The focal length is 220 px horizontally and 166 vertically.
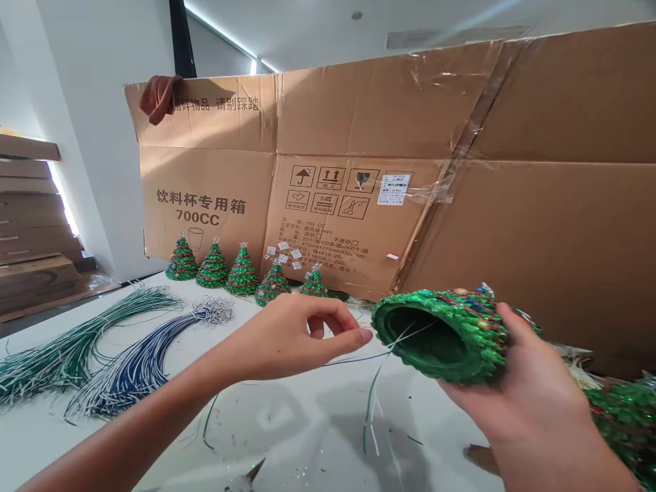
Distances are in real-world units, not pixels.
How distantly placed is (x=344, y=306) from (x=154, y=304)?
1.655 ft

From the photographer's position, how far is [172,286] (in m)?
0.559

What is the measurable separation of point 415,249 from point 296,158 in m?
0.401

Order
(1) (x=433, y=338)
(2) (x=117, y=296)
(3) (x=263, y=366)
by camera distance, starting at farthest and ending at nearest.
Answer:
(2) (x=117, y=296), (1) (x=433, y=338), (3) (x=263, y=366)

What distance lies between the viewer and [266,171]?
1.841ft

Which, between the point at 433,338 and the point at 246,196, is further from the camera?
the point at 246,196

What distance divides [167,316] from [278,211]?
0.447 metres

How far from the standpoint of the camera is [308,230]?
0.581 meters

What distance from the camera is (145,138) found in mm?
557

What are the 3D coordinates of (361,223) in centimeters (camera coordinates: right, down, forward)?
(7.4, -7.2, 54.2)

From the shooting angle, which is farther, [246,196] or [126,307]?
[246,196]

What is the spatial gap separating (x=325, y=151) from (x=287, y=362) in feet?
1.736

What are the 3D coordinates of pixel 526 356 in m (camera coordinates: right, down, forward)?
(0.149, 0.114, 0.203)

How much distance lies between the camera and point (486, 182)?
0.473 m

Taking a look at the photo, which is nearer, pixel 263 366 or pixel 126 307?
pixel 263 366

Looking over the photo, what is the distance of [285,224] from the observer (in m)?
0.594

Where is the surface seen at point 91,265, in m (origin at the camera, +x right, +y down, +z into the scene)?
(-2.137, 0.235, 1.606)

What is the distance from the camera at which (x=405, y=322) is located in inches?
10.74

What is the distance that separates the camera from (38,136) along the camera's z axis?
3.365 ft

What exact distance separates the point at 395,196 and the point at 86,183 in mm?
1686

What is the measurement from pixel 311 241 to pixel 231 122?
0.442m

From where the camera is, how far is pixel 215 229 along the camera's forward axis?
634mm

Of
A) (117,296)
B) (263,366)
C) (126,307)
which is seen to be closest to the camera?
(263,366)
